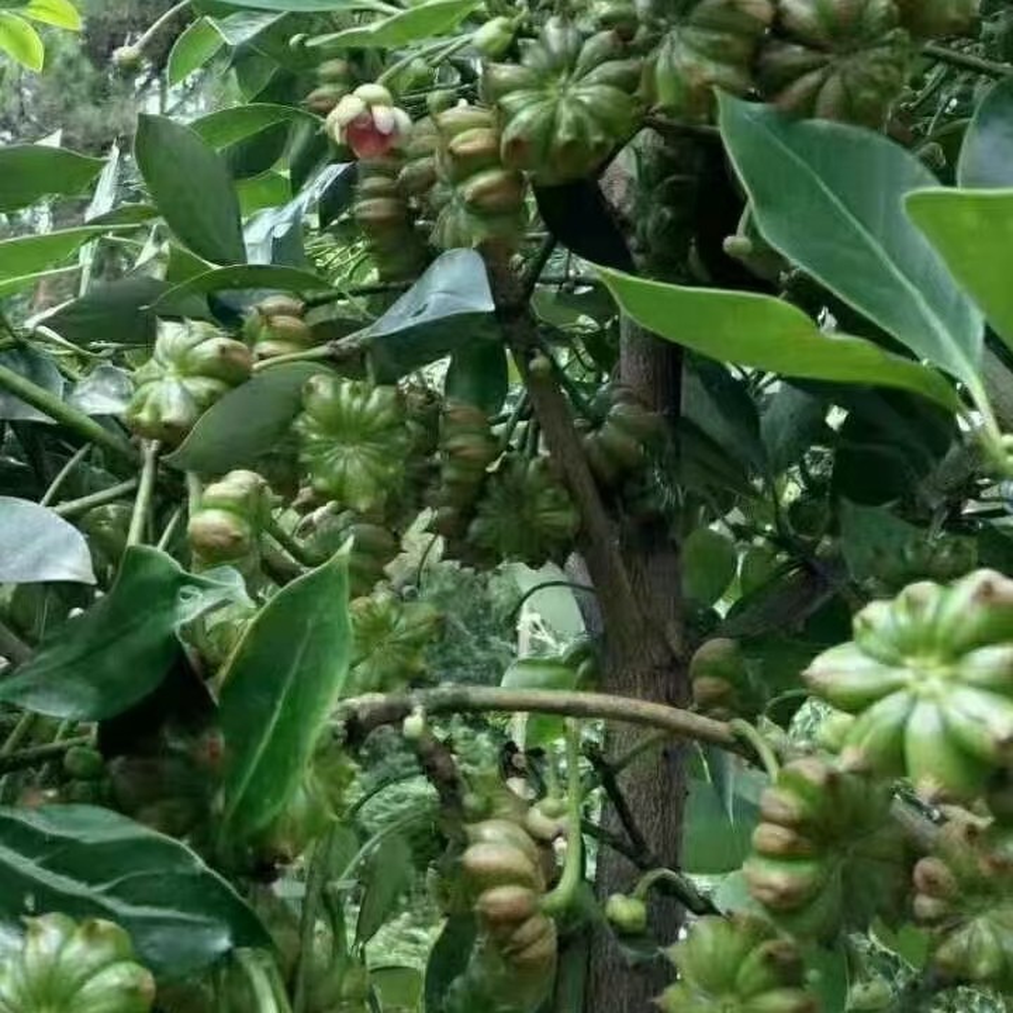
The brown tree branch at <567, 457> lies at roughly 34.2 inches from the camera.
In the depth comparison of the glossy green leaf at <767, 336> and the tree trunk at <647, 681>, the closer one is the glossy green leaf.
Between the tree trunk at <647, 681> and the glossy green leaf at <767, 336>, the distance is 10.4 inches.
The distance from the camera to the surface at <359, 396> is 32.4 inches.
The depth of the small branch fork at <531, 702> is 28.2 inches.
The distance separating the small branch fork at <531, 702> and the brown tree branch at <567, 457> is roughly 6.7 inches.
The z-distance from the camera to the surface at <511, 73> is 31.5 inches.
